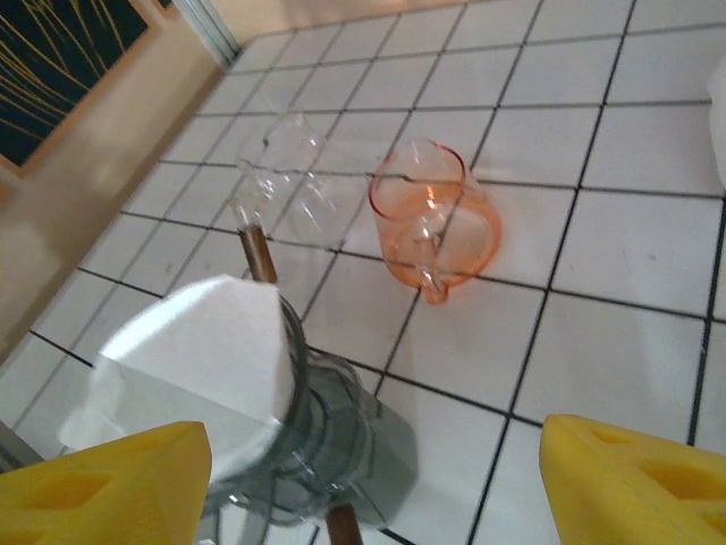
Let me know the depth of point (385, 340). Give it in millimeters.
372 millimeters.
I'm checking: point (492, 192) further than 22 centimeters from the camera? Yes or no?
Yes.
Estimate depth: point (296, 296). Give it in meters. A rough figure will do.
0.44 meters.
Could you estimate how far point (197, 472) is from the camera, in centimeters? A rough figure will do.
9 centimeters.
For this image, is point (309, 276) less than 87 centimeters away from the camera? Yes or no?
Yes.
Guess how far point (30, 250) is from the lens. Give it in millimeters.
636 millimeters.
